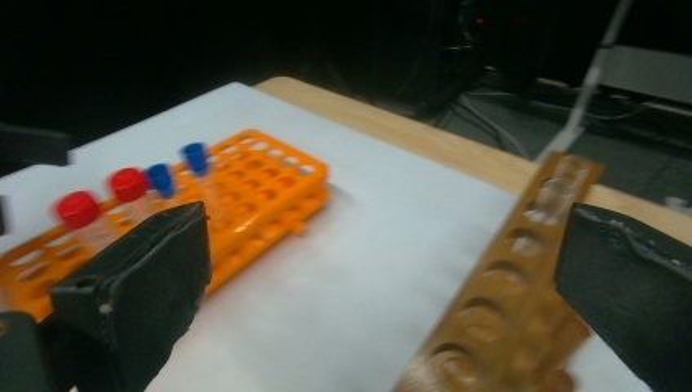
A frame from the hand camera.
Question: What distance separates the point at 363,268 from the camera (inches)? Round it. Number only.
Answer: 12

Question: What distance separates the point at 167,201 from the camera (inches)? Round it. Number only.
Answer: 11

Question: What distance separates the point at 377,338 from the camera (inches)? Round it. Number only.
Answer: 10

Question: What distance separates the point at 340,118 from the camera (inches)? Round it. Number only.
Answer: 21

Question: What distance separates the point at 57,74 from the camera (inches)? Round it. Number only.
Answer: 32

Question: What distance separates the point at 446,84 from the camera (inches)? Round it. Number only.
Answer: 68

